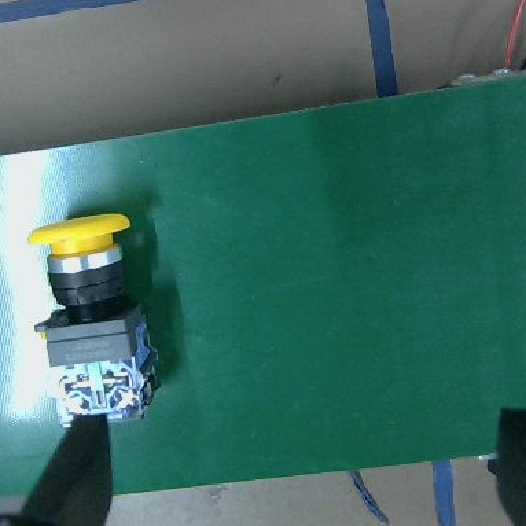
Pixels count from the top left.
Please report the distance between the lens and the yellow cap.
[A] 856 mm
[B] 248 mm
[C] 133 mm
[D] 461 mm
B
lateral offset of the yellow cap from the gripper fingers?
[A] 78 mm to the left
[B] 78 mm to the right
A
